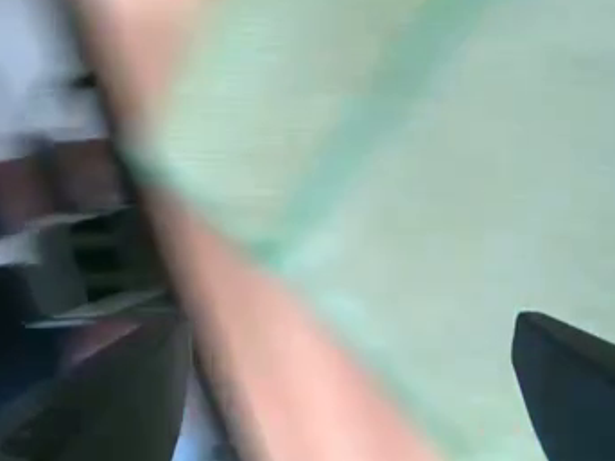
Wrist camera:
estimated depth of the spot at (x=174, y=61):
0.25 m
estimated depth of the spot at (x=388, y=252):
0.21 m
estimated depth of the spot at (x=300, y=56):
0.21 m
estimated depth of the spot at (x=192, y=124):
0.25 m
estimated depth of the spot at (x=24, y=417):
0.06 m
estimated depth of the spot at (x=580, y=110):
0.16 m
